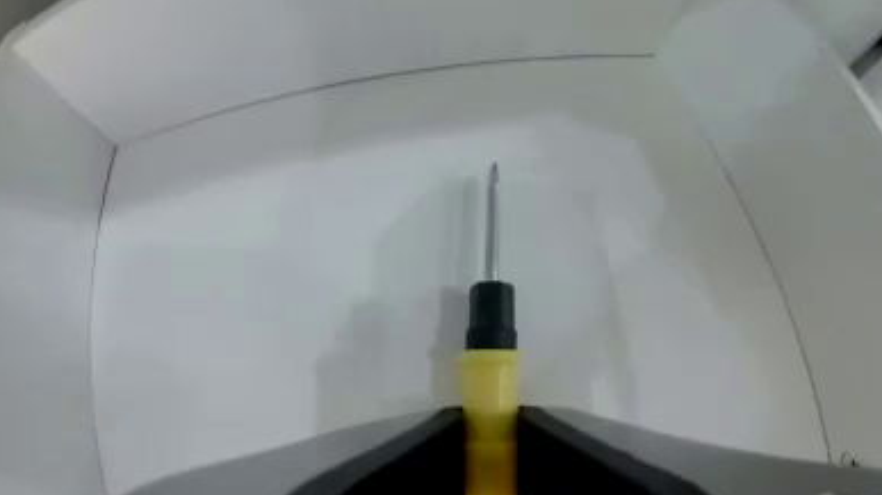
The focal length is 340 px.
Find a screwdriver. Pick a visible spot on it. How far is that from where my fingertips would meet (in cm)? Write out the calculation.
Where the fingertips would meet: at (514, 401), depth ≈ 11.0 cm
Screwdriver: at (491, 343), depth ≈ 10.2 cm
Ahead = object depth − fingertip depth = 10.2 − 11.0 = -0.8 cm
Right of the fingertips ≈ -0.8 cm
Down from the fingertips ≈ -2.3 cm
Total distance = √(ahead² + right² + down²) = √((-0.8)² + (-0.8)² + (-2.3)²) = 2.6 cm
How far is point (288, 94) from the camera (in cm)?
14.3
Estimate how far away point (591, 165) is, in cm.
14.5
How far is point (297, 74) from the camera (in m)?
0.14
